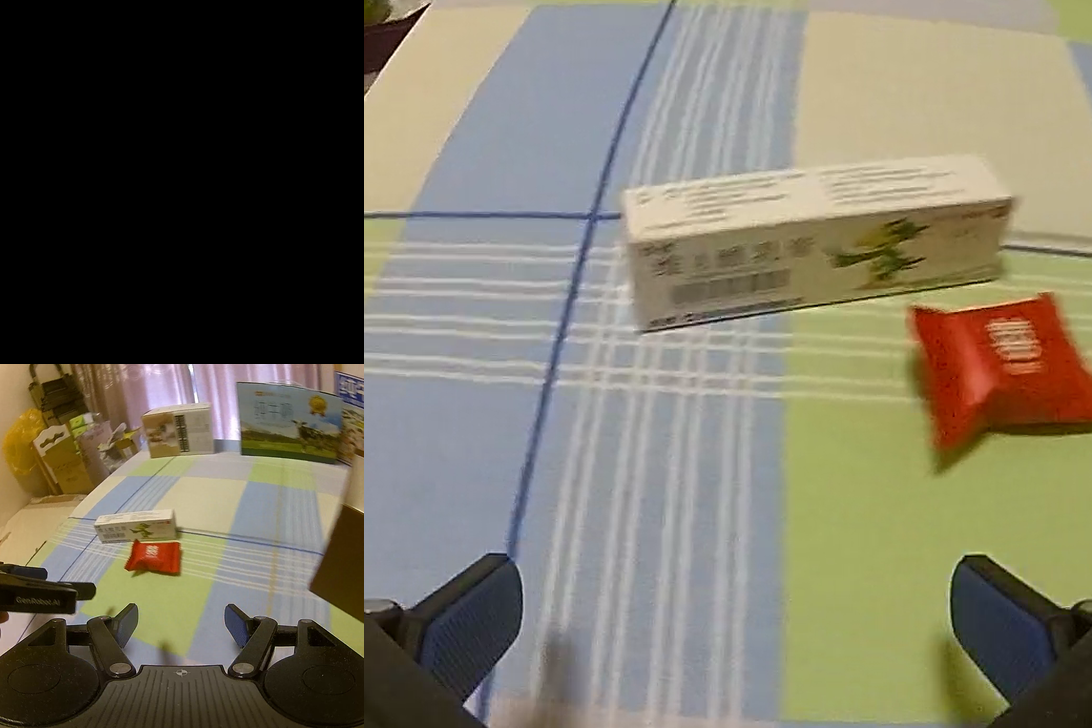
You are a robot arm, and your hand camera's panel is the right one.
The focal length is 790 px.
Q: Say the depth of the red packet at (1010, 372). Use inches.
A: The depth is 8.5 inches.
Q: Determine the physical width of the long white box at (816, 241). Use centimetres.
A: Best guess: 4.4 centimetres.
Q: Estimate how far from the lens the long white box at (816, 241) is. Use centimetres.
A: That's 23.8 centimetres.
